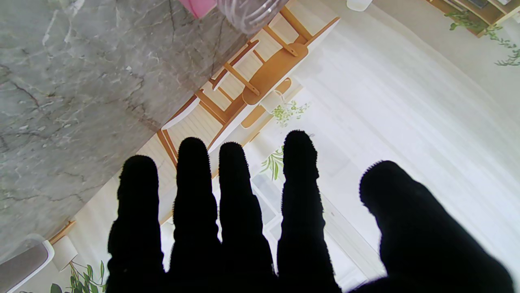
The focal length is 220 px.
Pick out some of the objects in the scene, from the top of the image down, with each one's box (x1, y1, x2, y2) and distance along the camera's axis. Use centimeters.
- wooden shelf: [455, 0, 505, 25], 40.8 cm
- wooden chair: [241, 7, 340, 105], 49.9 cm
- green potted plant: [444, 11, 520, 66], 41.9 cm
- wooden chair: [210, 40, 260, 94], 52.9 cm
- wooden chair: [157, 89, 246, 168], 54.7 cm
- white pot: [260, 90, 284, 113], 49.3 cm
- green potted plant: [272, 101, 310, 127], 48.5 cm
- green potted plant: [260, 146, 284, 181], 48.5 cm
- white pot: [52, 235, 78, 272], 57.1 cm

